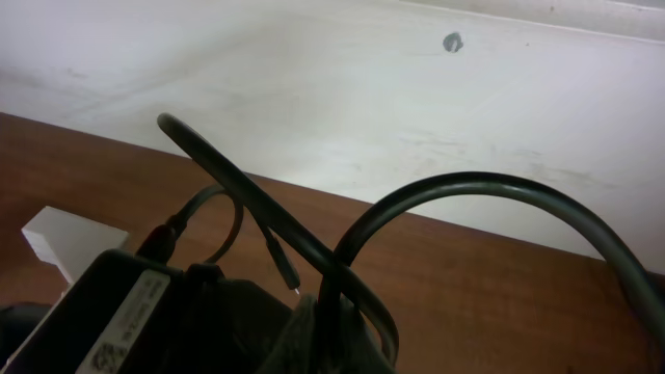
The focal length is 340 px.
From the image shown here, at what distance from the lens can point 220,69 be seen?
1.390 ft

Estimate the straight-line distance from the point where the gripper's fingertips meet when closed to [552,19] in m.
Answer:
0.312

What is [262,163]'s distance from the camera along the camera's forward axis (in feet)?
1.950

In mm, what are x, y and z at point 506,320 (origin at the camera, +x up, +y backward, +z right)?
(-200, -499, 264)

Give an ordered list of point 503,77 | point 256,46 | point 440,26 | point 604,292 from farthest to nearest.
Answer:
point 604,292
point 256,46
point 503,77
point 440,26

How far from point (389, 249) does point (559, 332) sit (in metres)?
0.273

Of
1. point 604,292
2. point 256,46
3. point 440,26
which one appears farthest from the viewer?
point 604,292

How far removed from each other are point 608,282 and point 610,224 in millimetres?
125

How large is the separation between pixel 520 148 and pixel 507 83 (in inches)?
3.97

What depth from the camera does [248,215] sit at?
0.587 metres

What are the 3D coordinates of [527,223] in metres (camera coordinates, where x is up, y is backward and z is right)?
(-0.059, -0.525, 0.309)

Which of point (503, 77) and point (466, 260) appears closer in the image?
point (503, 77)

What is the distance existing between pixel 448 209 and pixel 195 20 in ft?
1.466

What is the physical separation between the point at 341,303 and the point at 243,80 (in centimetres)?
40.0

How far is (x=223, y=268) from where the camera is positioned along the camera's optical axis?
0.537 metres

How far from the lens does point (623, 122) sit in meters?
0.331

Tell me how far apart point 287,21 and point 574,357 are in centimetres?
58.2

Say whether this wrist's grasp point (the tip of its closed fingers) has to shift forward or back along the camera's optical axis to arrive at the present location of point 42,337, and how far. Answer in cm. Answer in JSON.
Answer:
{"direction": "back", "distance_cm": 1.7}

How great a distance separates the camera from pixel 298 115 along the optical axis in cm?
45.8

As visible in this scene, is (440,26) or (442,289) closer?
(440,26)

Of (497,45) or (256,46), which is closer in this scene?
(497,45)

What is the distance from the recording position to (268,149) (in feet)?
1.805

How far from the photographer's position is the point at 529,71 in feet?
1.025

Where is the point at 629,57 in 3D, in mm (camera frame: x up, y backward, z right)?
(108, -279, 250)

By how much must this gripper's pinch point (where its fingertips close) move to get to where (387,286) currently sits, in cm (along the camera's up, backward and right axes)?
(-12.1, -43.1, 9.0)

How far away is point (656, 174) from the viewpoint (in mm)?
373

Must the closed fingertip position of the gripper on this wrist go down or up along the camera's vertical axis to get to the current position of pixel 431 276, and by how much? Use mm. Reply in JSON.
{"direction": "down", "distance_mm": 109}
